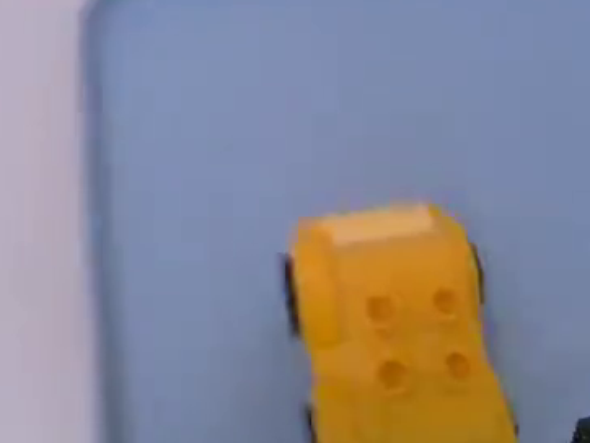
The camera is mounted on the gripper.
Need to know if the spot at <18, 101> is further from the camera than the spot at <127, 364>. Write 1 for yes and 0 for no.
1
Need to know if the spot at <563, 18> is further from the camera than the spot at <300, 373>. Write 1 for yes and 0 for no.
1
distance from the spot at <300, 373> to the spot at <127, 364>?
About 56 millimetres.
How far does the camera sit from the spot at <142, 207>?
About 219 millimetres.
